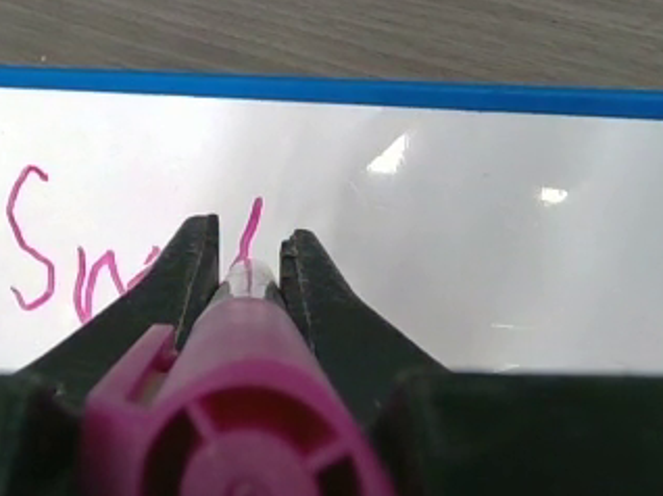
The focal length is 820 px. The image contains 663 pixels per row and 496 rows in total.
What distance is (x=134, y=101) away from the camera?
0.21 meters

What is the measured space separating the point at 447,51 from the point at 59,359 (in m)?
0.29

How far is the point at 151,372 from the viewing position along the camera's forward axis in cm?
8.2

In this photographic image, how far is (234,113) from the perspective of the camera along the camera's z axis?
0.21 meters

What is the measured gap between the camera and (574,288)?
0.20 meters

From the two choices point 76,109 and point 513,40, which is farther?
point 513,40

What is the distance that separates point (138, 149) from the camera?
218 millimetres

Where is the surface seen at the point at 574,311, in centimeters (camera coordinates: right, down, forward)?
(5.8, 1.5, 20.4)

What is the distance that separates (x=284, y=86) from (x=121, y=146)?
0.05 metres

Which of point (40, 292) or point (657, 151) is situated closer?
point (657, 151)

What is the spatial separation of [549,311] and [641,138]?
0.157ft

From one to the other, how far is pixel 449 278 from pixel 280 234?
0.04 m

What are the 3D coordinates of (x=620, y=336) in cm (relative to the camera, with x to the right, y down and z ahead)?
(6.8, 2.0, 20.3)

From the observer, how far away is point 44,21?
1.376 ft

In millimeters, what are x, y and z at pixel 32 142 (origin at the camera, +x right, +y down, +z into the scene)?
(-86, -30, 227)

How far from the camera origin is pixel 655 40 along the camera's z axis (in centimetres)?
32.1

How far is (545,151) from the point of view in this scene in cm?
18.9

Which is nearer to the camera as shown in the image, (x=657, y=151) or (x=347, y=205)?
(x=657, y=151)

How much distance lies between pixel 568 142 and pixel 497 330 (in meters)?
0.05

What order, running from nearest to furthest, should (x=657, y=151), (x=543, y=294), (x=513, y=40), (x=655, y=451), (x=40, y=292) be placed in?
1. (x=655, y=451)
2. (x=657, y=151)
3. (x=543, y=294)
4. (x=40, y=292)
5. (x=513, y=40)

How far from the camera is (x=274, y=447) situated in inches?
1.92

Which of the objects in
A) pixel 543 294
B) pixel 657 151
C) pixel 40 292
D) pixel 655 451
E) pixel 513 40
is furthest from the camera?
pixel 513 40

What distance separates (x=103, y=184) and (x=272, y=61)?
166 mm
